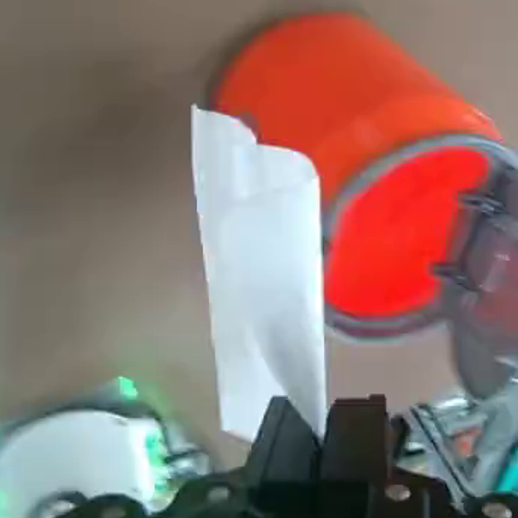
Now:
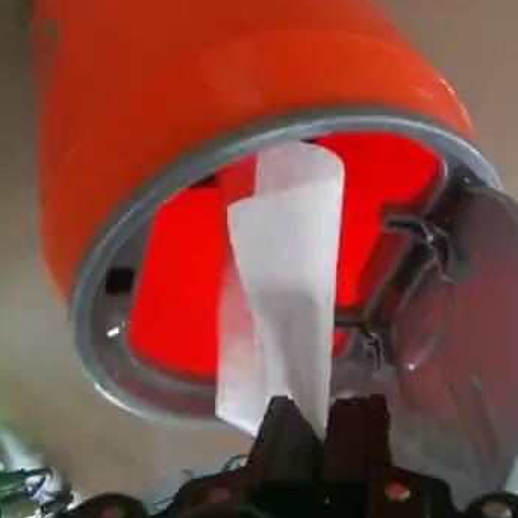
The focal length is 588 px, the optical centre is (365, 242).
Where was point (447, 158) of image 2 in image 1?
[493, 156]
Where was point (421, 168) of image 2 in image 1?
[477, 165]
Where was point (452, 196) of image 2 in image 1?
[499, 179]
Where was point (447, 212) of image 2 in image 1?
[496, 190]
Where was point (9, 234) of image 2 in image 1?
[183, 259]
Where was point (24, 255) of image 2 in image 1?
[192, 275]
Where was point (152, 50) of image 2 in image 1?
[326, 119]
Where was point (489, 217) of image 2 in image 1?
out of view
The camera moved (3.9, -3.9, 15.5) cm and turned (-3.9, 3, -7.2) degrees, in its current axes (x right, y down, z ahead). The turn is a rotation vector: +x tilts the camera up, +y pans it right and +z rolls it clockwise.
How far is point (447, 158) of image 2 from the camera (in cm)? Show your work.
Same point in image 1: (493, 156)
Lens distortion: small
With the camera's turn undone = (493, 156) rotated by (3.9, -3, 7.2) degrees = (475, 131)
Disparity in x = 475 − 447 = 28 px
Pixels from centre = 475 − 365 = 110 px
Depth = (focal length × move right − pixels from centre × move ahead) / disparity = (588 × 3.9 − 110 × 15.5) / 28 = (2293.2 − 1705) / 28 = 588.2 / 28 = 21.0 cm
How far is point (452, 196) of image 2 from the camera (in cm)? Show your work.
Same point in image 1: (499, 179)
Lens distortion: small
With the camera's turn undone = (499, 179) rotated by (3.9, -3, 7.2) degrees = (477, 155)
Disparity in y = 155 − 196 = -41 px
Pixels from centre = 155 − 242 = -87 px
Depth = (focal length × move down − pixels from centre × move ahead) / disparity = (588 × (-3.9) − (-87) × 15.5) / (-41) = (-2293.2 − (-1348.5)) / (-41) = -944.7 / (-41) = 23.0 cm
